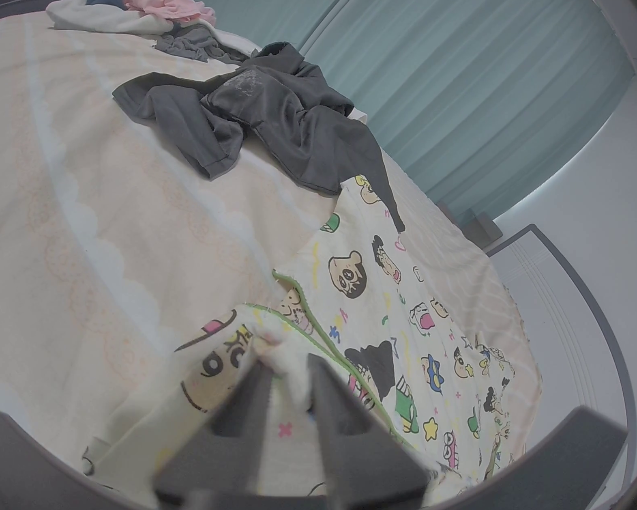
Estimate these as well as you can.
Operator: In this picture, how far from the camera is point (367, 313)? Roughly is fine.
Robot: 0.16 metres.
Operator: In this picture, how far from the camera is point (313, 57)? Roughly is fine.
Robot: 1.01 metres.
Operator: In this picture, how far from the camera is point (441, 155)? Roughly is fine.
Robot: 1.20 metres.
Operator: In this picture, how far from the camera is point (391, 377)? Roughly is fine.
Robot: 0.14 metres.
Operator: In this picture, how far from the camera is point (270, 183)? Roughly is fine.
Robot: 0.18 metres.
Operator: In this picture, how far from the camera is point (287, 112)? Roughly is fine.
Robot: 0.19 metres.
